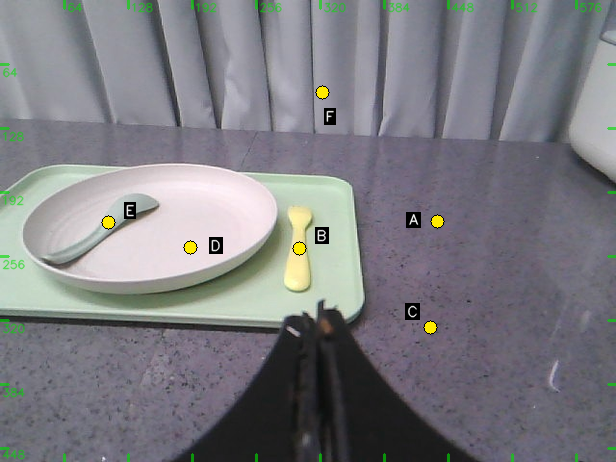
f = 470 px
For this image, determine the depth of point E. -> Approx. 458 millimeters.
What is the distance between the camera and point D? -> Approx. 441 millimeters.
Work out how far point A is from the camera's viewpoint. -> Approx. 508 millimeters.
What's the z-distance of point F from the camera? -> Approx. 719 millimeters.
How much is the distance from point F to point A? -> Approx. 309 millimeters.
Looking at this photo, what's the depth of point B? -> Approx. 439 millimeters.
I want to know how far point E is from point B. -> Approx. 187 millimeters.
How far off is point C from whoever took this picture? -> Approx. 360 millimeters.
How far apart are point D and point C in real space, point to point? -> Approx. 225 millimeters.
